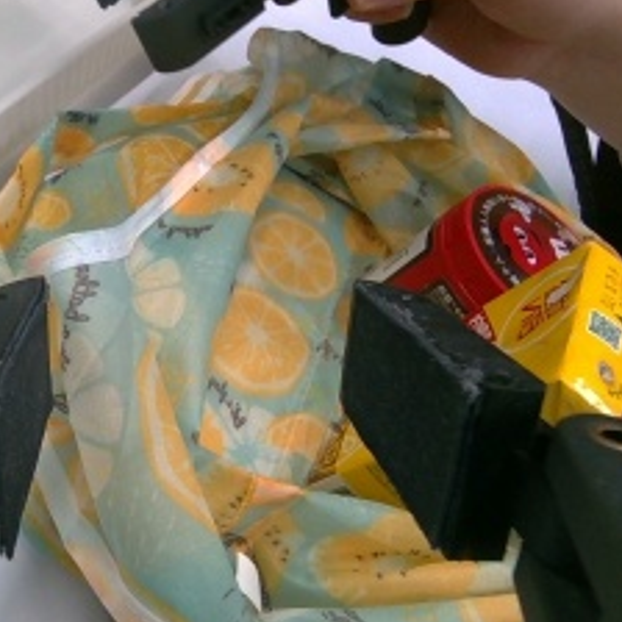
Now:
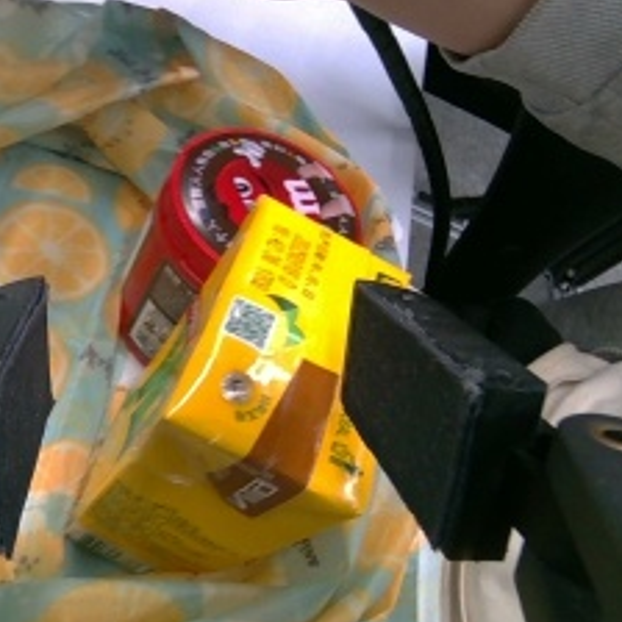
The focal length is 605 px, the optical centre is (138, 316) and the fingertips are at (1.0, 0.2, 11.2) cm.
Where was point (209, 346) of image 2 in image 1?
[580, 339]
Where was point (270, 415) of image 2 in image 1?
out of view
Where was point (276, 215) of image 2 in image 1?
[606, 258]
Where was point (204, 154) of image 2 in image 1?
[487, 201]
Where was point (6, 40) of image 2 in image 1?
[305, 73]
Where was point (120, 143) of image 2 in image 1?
[366, 178]
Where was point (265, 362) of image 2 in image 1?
[619, 361]
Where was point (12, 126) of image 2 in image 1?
[304, 142]
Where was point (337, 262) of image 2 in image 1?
out of view
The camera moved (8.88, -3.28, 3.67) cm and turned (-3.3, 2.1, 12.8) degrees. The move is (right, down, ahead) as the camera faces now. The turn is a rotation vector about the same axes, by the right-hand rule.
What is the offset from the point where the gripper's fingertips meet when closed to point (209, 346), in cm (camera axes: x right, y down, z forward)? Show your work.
Match in image 1: (580, 339)
Lens distortion: small
Without the rotation = (580, 339) rotated by (3.3, -2.1, -12.8) degrees = (539, 210)
Disparity in x = 539 - 209 = 330 px
Pixels from centre = 539 - 138 = 401 px
Depth = (focal length * move right - pixels from centre * move ahead) / disparity = (605 * 8.88 - 401 * 3.67) / 330 = (5372.4 - 1471.67) / 330 = 3900.73 / 330 = 11.8 cm
Right of the camera = (x - centre x) * depth / focal length = (209 - 138) * 11.8 / 605 = 1.4 cm
Down from the camera = (y - centre y) * depth / focal length = (346 - 316) * 11.8 / 605 = 0.6 cm
From the fingertips = (right, down, depth) - fingertips = (1.4, 0.6, 11.8) - (1.0, 0.2, 11.2) = (0.4, 0.4, 0.6) cm
Between the fingers? yes
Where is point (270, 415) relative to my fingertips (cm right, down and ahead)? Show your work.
Match in image 1: out of view, so can't triangulate
Estimated depth ~ 11.2 cm
Right of the camera = (x - centre x) * depth / focal length = (270 - 138) * 11.2 / 605 = 2.4 cm
Down from the camera = (y - centre y) * depth / focal length = (415 - 316) * 11.2 / 605 = 1.8 cm
From the fingertips = (right, down, depth) - fingertips = (2.4, 1.8, 11.2) - (1.0, 0.2, 11.2) = (1.4, 1.6, 0.0) cm
Between the fingers? maybe
